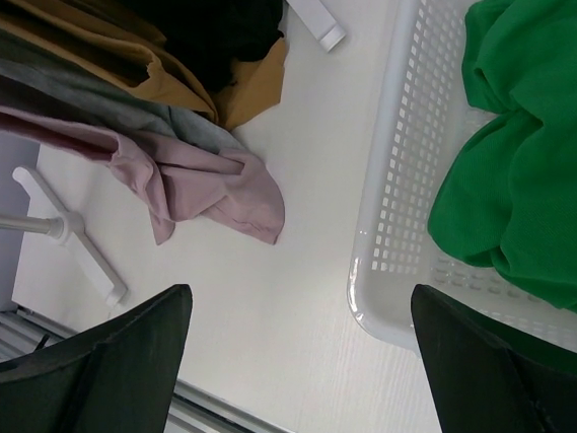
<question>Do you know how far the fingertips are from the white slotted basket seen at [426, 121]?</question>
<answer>About 25.7 centimetres from the white slotted basket.</answer>
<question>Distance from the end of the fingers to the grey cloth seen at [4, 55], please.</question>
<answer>I estimate 33.0 centimetres.</answer>
